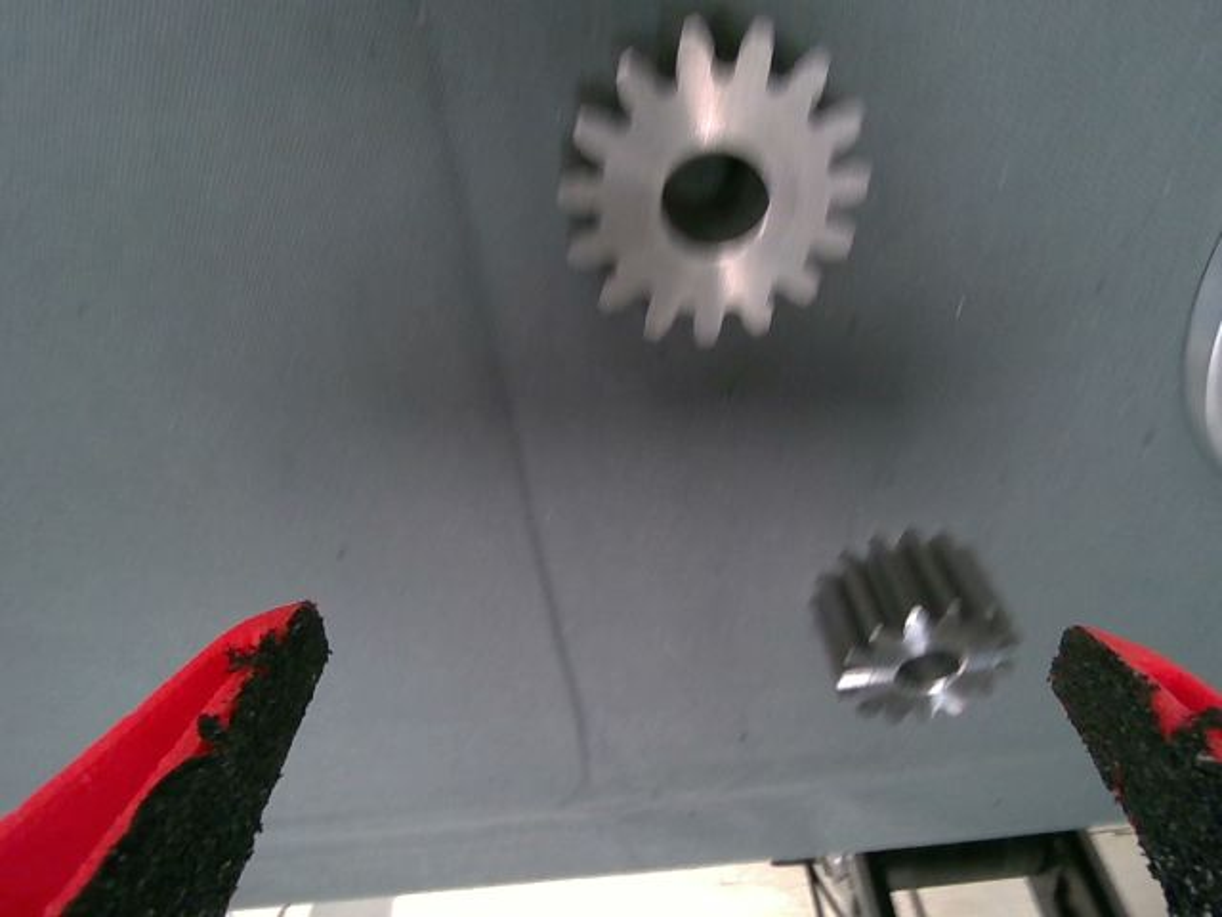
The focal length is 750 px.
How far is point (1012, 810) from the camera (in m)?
0.26
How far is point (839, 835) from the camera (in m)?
0.26
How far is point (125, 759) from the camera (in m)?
0.06
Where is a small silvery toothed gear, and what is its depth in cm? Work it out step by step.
Pixel: (715, 195)
Edge pixels: (576, 146), (841, 213)
Apparent size = √((841 − 576)² + (213 − 146)²) = 273 px
Real size ≈ 4.4 cm
Distance = focal length × real size ÷ apparent size = 750 × 4.4 ÷ 273 = 12.1 cm
